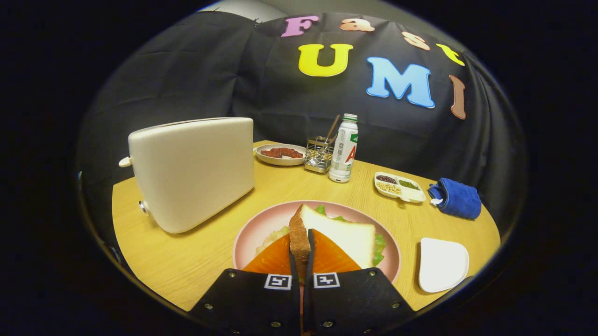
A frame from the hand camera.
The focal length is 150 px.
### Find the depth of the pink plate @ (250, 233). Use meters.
0.189

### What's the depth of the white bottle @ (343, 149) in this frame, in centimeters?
36.5

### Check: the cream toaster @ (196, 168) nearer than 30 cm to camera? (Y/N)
Y

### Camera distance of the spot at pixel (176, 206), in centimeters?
14.9

